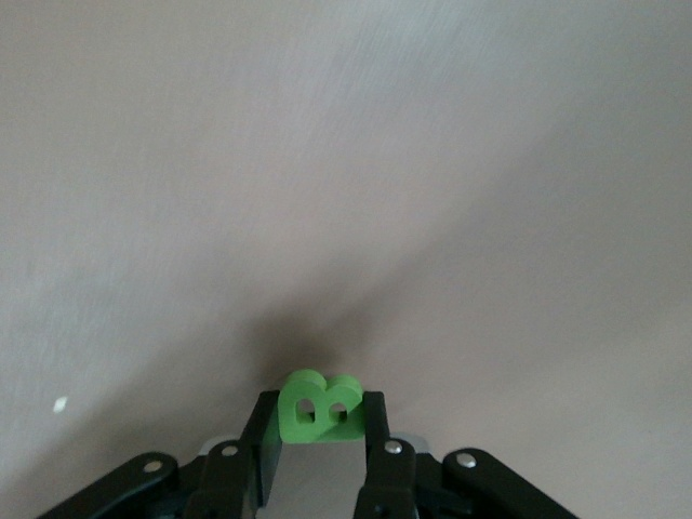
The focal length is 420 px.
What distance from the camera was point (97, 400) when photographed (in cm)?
16.2

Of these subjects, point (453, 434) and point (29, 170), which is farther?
point (453, 434)

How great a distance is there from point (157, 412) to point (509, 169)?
0.551ft

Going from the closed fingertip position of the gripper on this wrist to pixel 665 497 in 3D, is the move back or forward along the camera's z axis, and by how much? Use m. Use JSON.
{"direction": "forward", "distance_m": 0.029}

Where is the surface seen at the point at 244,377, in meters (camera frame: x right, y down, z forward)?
(-0.041, 0.046, 0.166)

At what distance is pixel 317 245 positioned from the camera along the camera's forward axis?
15.9 cm

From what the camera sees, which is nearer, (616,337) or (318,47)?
(318,47)

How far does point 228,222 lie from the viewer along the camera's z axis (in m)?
0.155

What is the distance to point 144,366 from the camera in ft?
0.529

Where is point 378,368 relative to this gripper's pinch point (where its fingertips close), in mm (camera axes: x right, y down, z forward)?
(23, -16, 6)

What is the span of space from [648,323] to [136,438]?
0.218 m

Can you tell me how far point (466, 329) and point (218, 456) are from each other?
104mm

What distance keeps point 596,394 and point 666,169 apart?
98mm

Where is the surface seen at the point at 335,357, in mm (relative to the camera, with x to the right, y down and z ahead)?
(-5, 38, 167)

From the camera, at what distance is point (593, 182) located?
0.164m

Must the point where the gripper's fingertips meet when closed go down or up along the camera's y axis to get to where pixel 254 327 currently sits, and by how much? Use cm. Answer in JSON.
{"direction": "up", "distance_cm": 3.4}

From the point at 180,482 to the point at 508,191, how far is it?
14.7 centimetres

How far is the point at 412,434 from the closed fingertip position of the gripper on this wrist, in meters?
0.040

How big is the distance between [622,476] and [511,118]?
168mm

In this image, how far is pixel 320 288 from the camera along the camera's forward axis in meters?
0.162

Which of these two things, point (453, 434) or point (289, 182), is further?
point (453, 434)

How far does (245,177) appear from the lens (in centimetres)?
15.3

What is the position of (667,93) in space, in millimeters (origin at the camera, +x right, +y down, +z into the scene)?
(124, -65, 161)

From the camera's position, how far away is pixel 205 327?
16.1cm

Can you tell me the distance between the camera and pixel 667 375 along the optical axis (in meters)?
0.182
